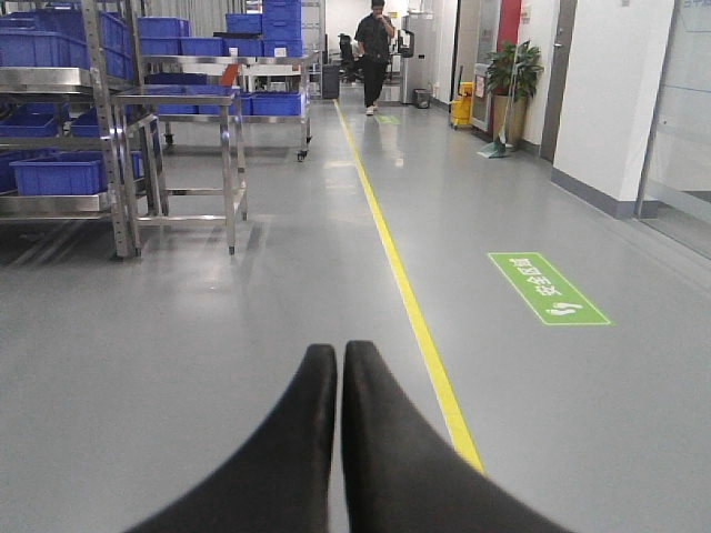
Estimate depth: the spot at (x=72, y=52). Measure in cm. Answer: Approx. 232 centimetres
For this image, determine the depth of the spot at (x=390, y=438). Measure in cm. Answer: Approx. 8 centimetres
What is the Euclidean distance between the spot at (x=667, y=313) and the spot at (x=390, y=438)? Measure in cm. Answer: Approx. 249 centimetres
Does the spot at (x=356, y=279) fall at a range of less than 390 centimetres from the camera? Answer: Yes
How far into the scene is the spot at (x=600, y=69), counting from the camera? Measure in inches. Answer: Approx. 139 inches
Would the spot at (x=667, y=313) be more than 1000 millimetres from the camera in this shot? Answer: Yes
